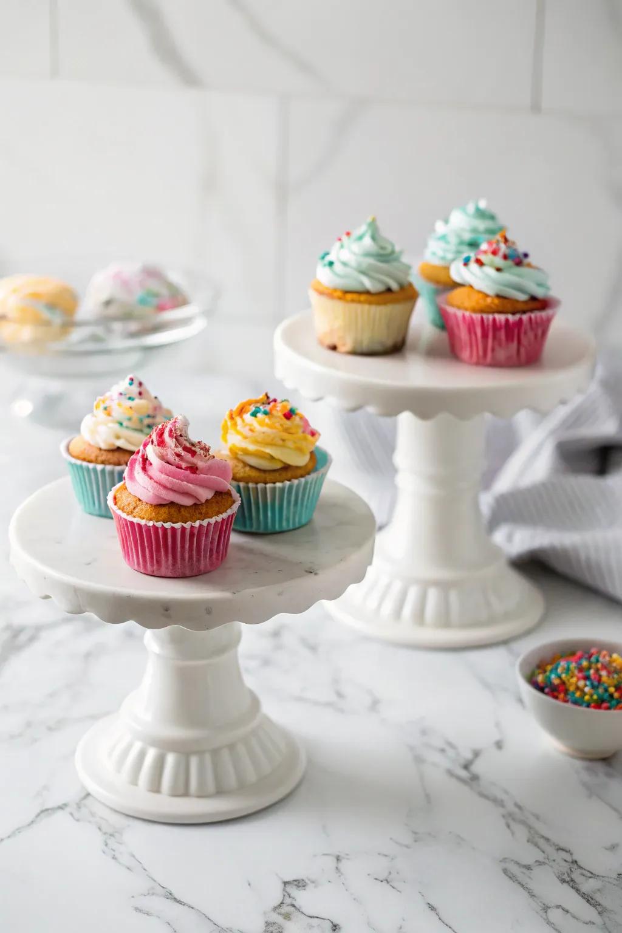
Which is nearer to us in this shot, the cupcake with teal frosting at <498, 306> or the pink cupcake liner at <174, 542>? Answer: the pink cupcake liner
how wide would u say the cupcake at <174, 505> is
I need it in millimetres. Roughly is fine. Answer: approx. 70 millimetres
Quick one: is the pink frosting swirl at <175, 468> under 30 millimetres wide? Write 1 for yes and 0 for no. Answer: 0
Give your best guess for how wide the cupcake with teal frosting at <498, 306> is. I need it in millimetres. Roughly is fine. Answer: approx. 78 millimetres
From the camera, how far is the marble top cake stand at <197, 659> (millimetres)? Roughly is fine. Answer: approx. 1096 millimetres
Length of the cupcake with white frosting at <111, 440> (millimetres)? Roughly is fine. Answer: approx. 80 millimetres
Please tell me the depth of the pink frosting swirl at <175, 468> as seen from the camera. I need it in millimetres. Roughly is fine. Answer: approx. 1020 millimetres
